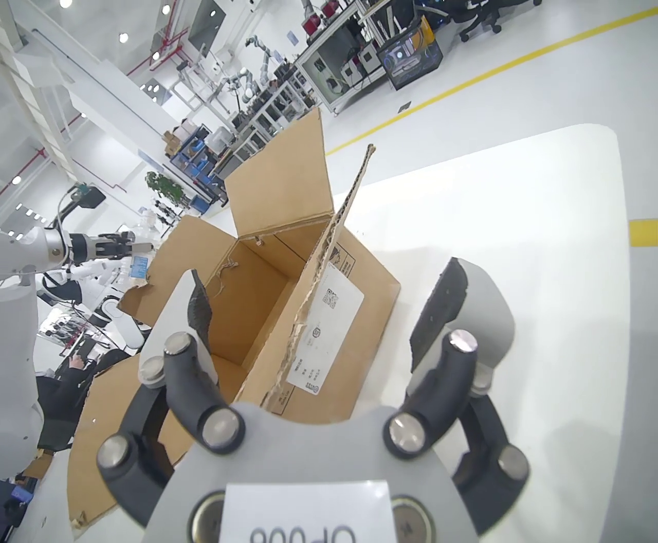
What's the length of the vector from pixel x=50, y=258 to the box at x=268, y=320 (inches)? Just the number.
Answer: 15.8
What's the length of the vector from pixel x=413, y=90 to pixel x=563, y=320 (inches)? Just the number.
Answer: 109.3
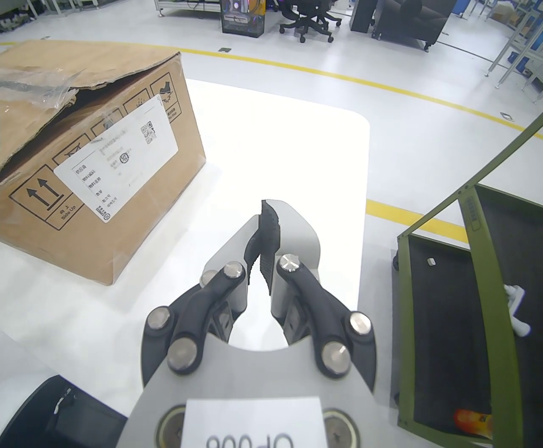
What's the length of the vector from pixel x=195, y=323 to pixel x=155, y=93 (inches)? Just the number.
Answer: 9.5
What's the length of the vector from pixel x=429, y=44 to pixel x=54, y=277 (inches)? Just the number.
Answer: 155.6
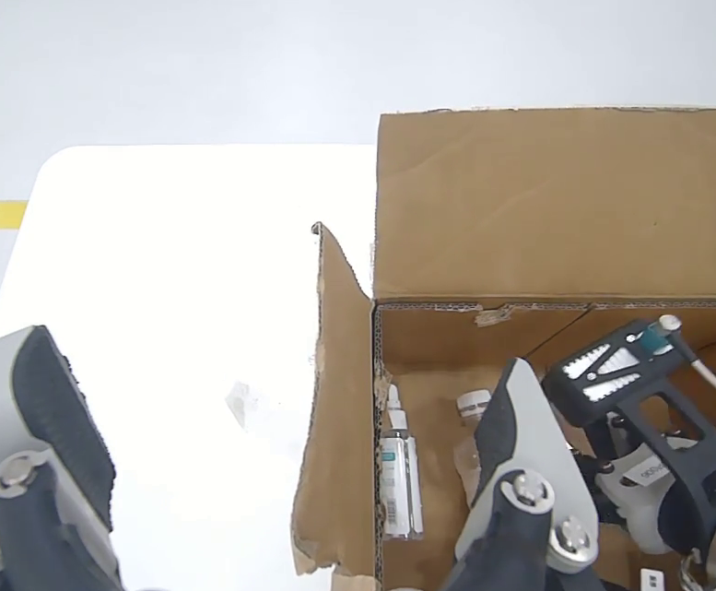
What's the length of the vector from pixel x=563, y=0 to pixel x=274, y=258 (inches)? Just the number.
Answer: 63.4
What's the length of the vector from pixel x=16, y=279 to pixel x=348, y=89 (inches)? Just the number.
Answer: 46.4
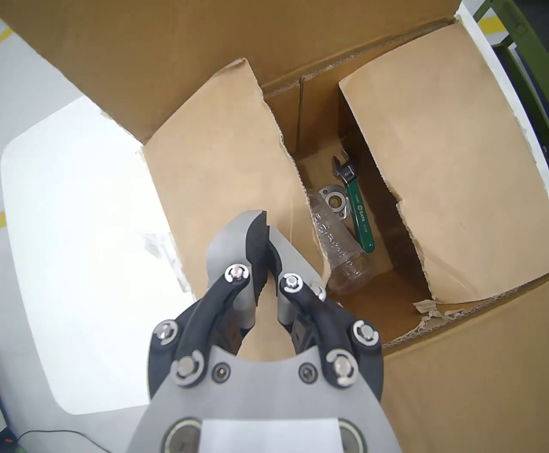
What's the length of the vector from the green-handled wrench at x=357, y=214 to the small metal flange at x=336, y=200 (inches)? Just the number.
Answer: 1.5
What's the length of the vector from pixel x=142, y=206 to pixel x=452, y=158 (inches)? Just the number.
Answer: 16.4
